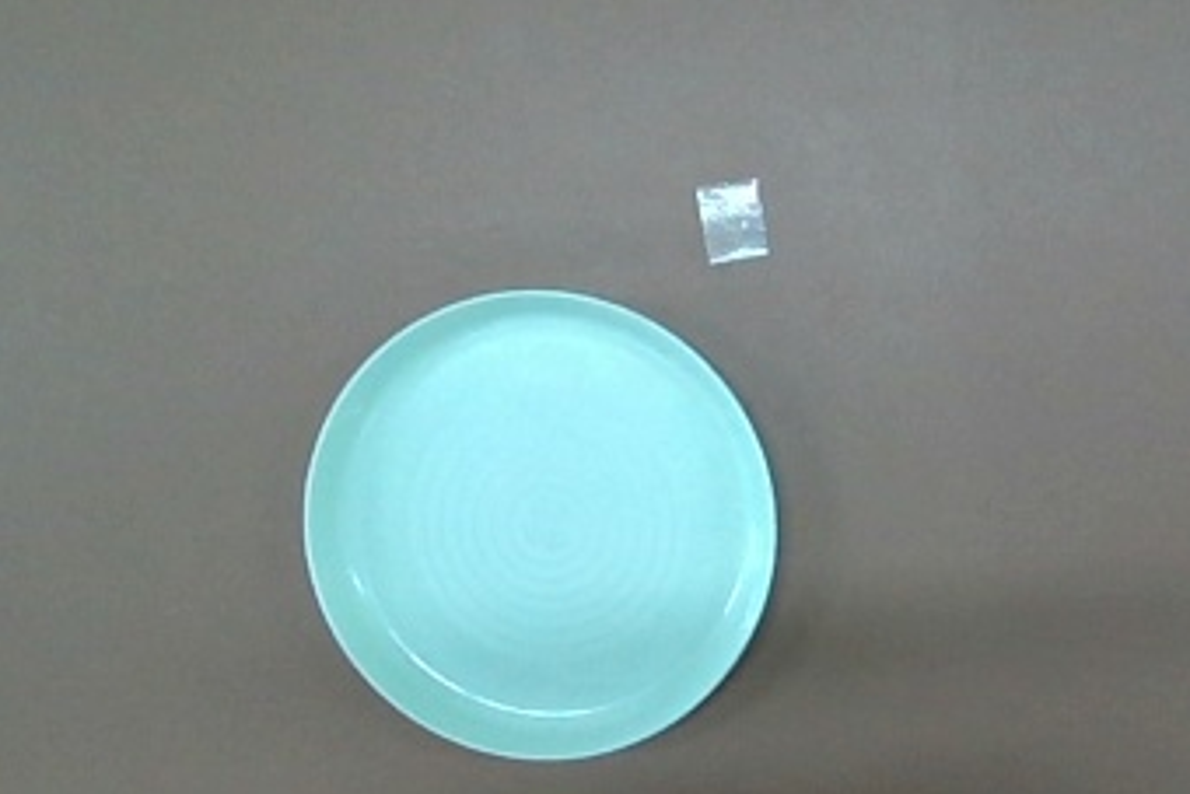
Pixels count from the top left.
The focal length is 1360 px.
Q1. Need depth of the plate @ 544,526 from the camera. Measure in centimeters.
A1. Its depth is about 53.9cm.

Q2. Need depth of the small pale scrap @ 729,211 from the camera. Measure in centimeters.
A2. Its depth is about 52.6cm.

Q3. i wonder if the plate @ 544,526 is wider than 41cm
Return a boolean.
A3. false

